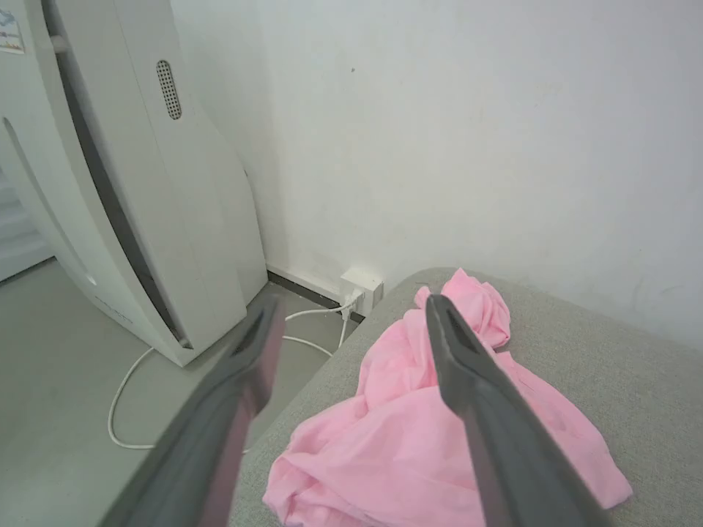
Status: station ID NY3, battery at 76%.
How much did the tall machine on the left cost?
I can't tell its price from the photo.

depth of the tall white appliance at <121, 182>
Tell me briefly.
Approximately 546 millimeters.

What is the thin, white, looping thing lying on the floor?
It is a white electrical cable.

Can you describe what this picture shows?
A gripper's two dark fingers are over a crumpled pink cloth on a grey surface, with a white appliance, a cable and a pale wall behind.

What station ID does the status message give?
The station ID is NY3.

